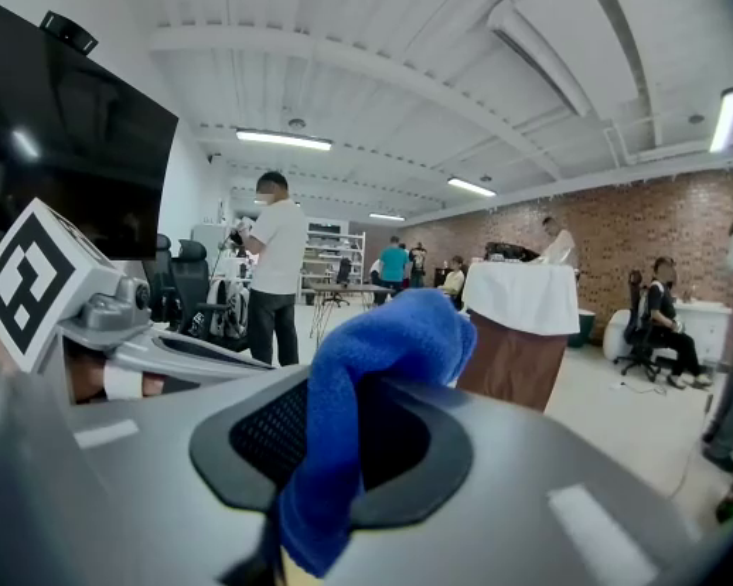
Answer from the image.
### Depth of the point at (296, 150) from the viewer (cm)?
291.8 centimeters

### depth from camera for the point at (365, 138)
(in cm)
266.3 centimeters

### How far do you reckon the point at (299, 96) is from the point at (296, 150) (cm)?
126.4 centimeters

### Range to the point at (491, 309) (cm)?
77.2 centimeters

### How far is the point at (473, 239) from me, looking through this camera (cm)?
466.6 centimeters

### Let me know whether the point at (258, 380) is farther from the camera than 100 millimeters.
no

